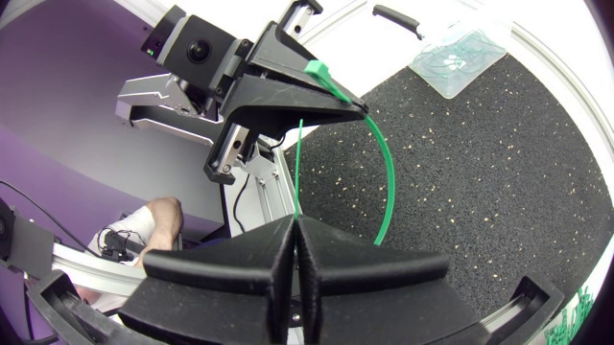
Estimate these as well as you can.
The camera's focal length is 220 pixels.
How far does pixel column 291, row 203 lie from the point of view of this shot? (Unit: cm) Seen from the camera, pixel column 291, row 203 lies at a depth of 43.1 cm.
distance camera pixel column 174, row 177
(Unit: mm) Relative to the camera, pixel column 174, row 177 sits at a depth of 1531 mm.
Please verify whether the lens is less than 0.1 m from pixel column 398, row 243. no
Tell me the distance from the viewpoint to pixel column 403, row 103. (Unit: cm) Along the camera's viewing axis, pixel column 403, row 103 is 38.7 cm out.
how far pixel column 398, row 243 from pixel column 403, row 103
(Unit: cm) As the crow flies, pixel column 398, row 243 to pixel column 403, row 103 is 26.6 cm.
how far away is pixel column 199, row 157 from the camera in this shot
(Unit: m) The camera is separated from pixel column 199, row 157 by 1.886 m.
